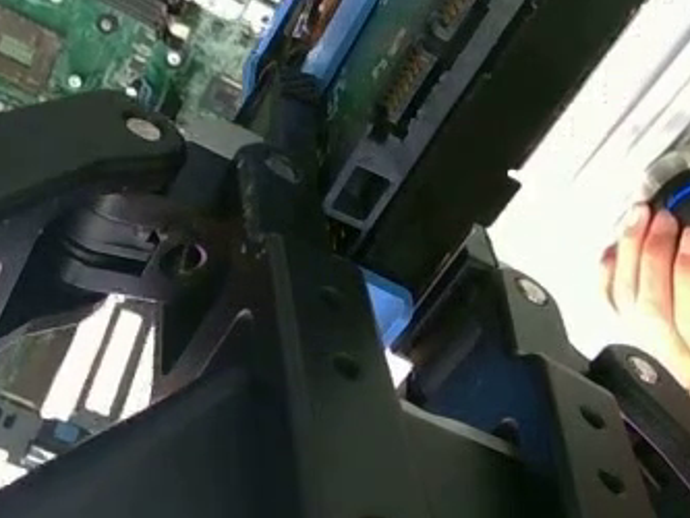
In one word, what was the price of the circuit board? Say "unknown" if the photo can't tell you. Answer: Unknown
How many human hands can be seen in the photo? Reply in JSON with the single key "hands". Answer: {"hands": 1}
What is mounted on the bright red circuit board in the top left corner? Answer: The circuit board in the top left corner is green, not red.
Looking at this photo, what's the depth of the spot at column 477, row 19? Round it. Answer: 11 cm
